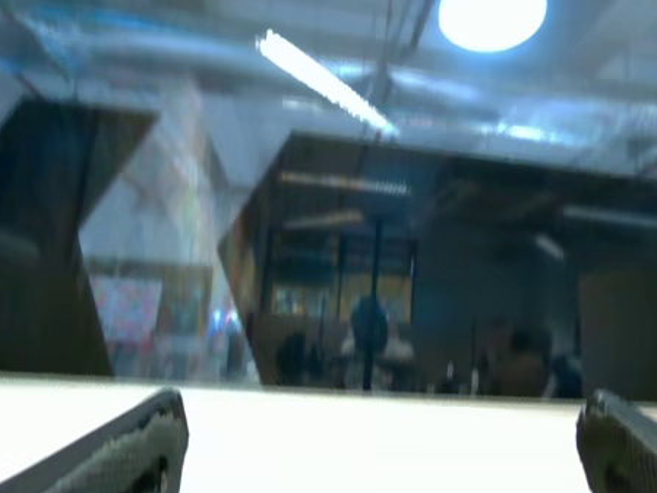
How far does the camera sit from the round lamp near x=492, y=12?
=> about 76.8 centimeters
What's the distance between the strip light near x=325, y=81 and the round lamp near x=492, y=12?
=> about 31.0 centimeters
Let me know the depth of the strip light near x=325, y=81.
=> about 74.1 centimeters
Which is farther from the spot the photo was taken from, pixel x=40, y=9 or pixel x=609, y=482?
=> pixel x=40, y=9
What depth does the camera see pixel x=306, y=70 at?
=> about 74.0 centimeters
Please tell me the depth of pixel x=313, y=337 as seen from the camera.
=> about 71.0 centimeters
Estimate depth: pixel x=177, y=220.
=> about 70.4 centimeters
